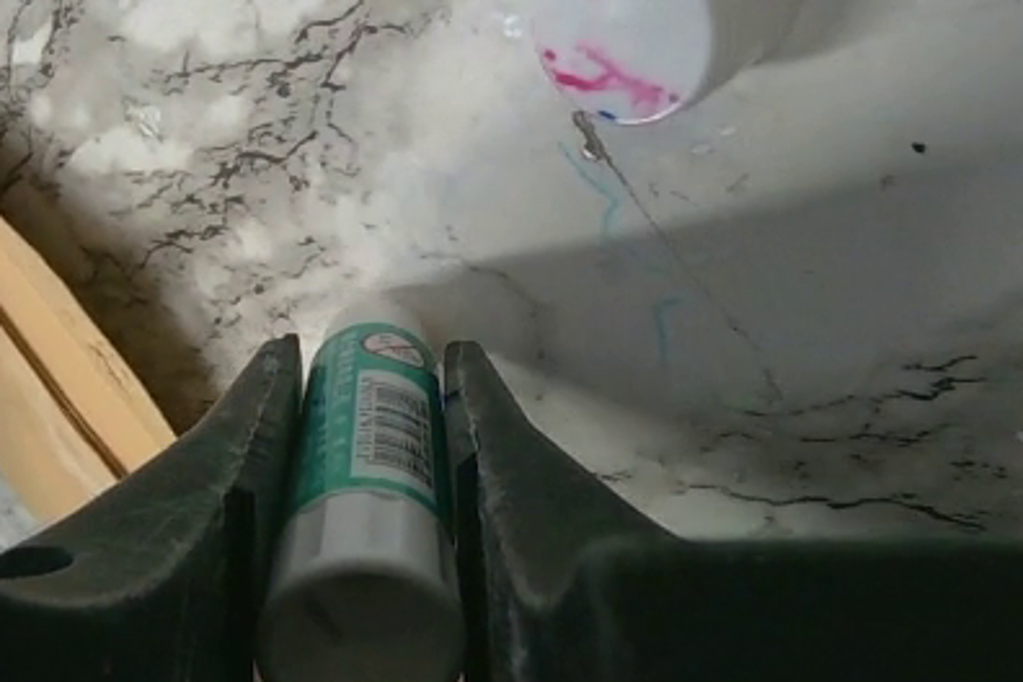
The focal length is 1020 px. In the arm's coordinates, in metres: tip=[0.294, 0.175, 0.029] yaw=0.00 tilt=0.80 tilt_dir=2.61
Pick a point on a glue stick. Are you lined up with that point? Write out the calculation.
Glue stick: at (360, 636)
Spot straight below the gripper: (425, 341)
Offset right in the image ≈ 0.039 m (measured in the arm's xy plane; from this camera angle, the point appears left of the landing spot)
Offset up in the image ≈ 0.012 m (measured in the arm's xy plane; from this camera angle, the point appears below the landing spot)
Image right, in the arm's axes = (cos(yaw), sin(yaw)) = (cos(0.00), sin(0.00)) = (1.000, 0.000)
Image up, in the arm's axes = (-sin(yaw), cos(yaw)) = (0.000, 1.000)
Move = offset right × image right + offset up × image up = 0.039 × (1.000, 0.000) + 0.012 × (0.000, 1.000) = (0.039, 0.012) m
New position = tip + move = (0.294, 0.175) + (0.039, 0.012) = (0.333, 0.187) m
Distance to move = √(0.039² + 0.012²) = 0.041 m
Lined up (within 0.02 m)? 0.041 ≥ 0.02, so no
